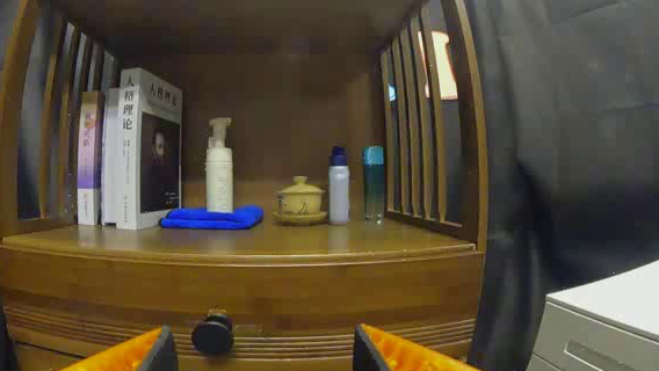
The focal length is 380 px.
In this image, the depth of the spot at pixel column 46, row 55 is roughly 33.7 inches.
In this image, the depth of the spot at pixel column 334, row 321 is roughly 13.6 inches.
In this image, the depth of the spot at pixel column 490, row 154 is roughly 50.6 inches.
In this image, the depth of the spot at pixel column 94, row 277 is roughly 12.2 inches.
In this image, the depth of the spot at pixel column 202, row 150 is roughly 26.7 inches.
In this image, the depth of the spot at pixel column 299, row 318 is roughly 13.4 inches.
